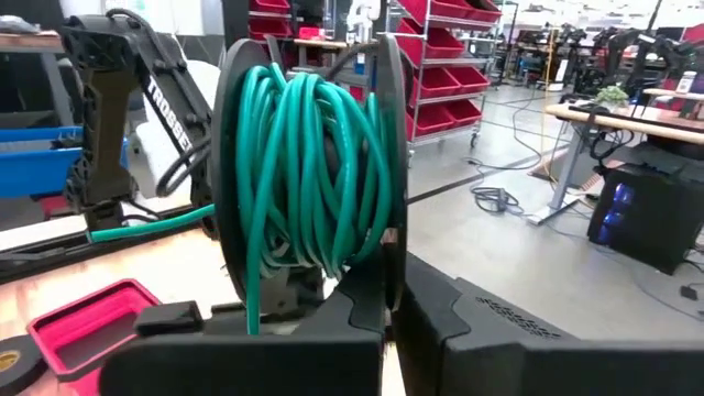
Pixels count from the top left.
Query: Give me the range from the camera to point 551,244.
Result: 216.3 cm
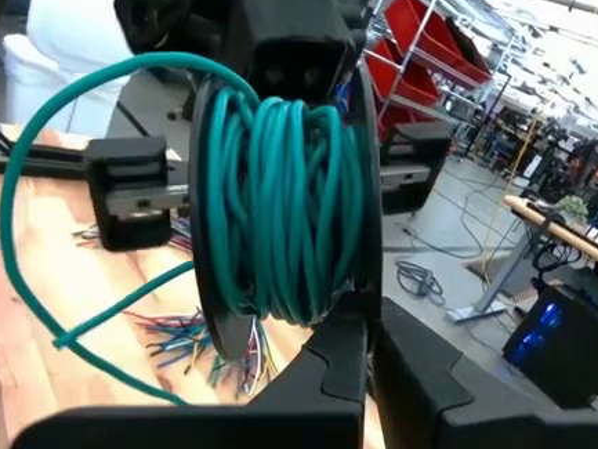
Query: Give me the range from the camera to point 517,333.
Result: 235.4 cm
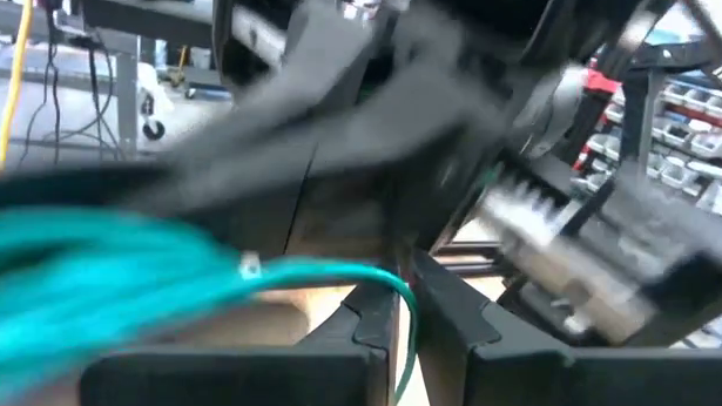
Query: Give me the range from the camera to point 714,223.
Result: 7.5 cm
